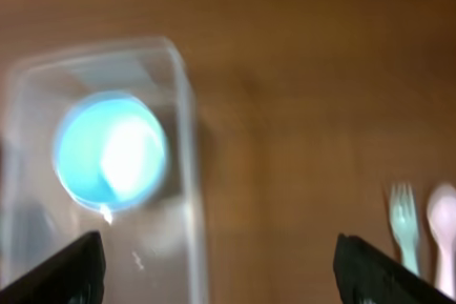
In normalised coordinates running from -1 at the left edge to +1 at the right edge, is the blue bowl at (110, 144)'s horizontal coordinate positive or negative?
negative
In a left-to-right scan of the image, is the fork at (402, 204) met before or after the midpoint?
after
